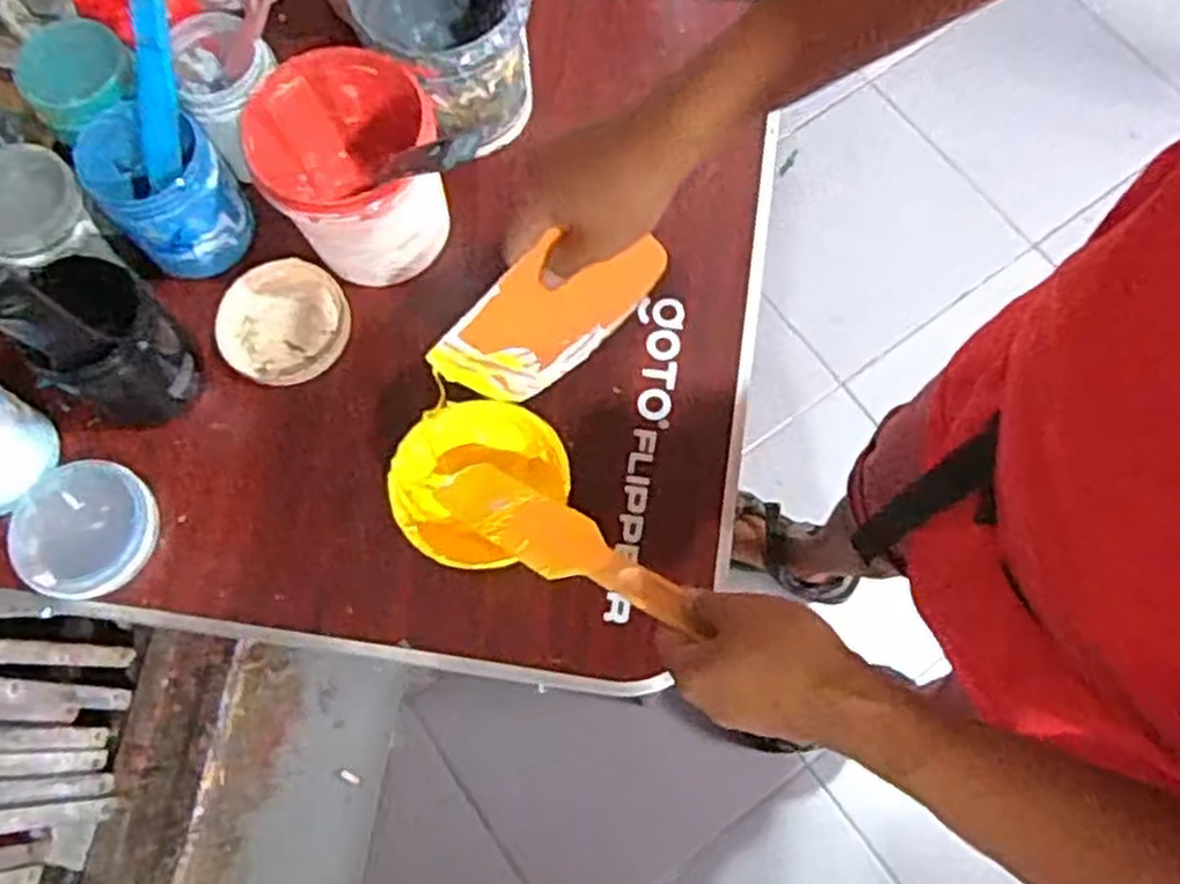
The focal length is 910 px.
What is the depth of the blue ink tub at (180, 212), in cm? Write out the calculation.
Edge pixels: (101, 114), (236, 266)
Real size ~ 15.4 cm
Size in the image = sqrt((236 - 101)**2 + (266 - 114)**2) = 203 px
Distance from the camera = focal length * real size / size in the image = 910 * 15.4 / 203 = 69.0 cm
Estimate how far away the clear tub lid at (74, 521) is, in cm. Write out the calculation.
Edge pixels: (6, 531), (160, 530)
Real size ~ 10.8 cm
Size in the image = sqrt((160 - 6)**2 + (531 - 530)**2) = 154 px
Distance from the camera = focal length * real size / size in the image = 910 * 10.8 / 154 = 63.8 cm
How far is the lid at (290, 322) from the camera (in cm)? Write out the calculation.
Edge pixels: (213, 322), (351, 322)
Real size ~ 10.6 cm
Size in the image = 351 - 213 = 138 px
Distance from the camera = focal length * real size / size in the image = 910 * 10.6 / 138 = 69.9 cm
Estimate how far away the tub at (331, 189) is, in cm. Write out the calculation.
Edge pixels: (356, 46), (356, 285)
Real size ~ 17.6 cm
Size in the image = 285 - 46 = 239 px
Distance from the camera = focal length * real size / size in the image = 910 * 17.6 / 239 = 67.0 cm
